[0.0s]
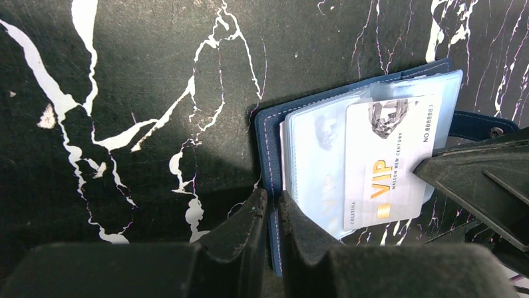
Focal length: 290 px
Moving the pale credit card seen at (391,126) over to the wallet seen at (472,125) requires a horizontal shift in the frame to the right.
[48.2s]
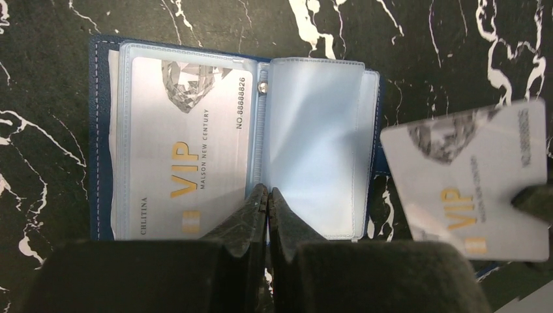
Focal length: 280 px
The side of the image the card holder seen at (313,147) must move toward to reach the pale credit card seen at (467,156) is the right.
